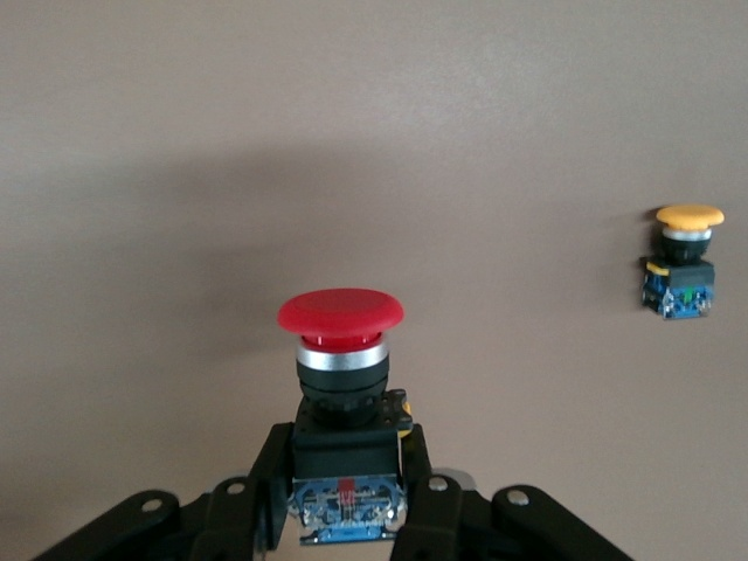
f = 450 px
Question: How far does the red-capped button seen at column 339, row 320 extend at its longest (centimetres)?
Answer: approximately 3.6 centimeters

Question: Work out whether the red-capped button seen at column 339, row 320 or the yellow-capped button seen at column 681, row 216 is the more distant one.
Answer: the yellow-capped button

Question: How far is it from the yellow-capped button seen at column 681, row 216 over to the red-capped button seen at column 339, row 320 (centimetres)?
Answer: approximately 28.1 centimeters

